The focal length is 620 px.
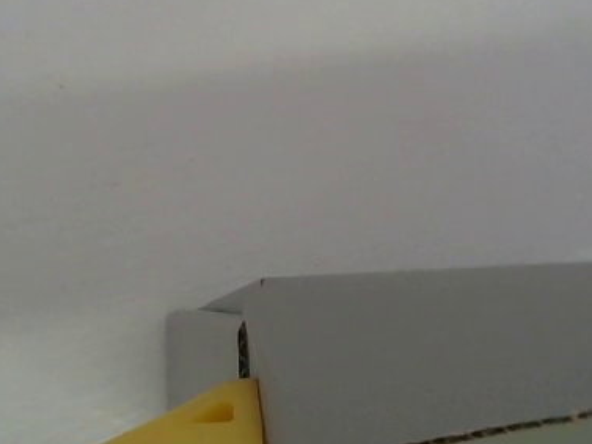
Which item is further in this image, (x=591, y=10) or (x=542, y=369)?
(x=591, y=10)

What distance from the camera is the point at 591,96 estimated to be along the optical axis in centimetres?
28.0

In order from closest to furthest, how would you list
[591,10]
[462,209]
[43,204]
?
[43,204], [462,209], [591,10]

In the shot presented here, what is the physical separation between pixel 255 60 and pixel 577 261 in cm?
15.1

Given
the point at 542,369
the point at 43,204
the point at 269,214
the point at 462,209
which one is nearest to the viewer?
the point at 542,369

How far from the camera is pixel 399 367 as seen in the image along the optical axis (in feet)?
0.29

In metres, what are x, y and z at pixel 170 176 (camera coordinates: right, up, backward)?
(-0.042, 0.015, -0.203)

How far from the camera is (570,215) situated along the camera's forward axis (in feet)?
0.86

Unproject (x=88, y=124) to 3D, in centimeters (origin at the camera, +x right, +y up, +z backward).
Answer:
(-6.8, 3.2, -19.6)

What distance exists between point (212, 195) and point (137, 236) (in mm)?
29

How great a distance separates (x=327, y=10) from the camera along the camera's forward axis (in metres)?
0.24

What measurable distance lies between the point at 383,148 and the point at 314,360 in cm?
15.5

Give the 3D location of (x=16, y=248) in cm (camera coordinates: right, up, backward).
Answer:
(-8.5, -0.8, -18.2)

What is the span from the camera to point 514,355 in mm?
96

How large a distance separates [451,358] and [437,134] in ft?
0.54

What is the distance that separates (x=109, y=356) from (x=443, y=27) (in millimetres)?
185

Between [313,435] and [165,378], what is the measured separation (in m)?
0.12

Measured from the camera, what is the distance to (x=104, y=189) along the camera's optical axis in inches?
7.66

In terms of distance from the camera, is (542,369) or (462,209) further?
(462,209)

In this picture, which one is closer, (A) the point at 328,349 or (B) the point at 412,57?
(A) the point at 328,349

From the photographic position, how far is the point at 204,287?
20.0 centimetres

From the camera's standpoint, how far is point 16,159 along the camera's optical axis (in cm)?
18.6

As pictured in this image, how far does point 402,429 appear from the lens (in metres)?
0.07
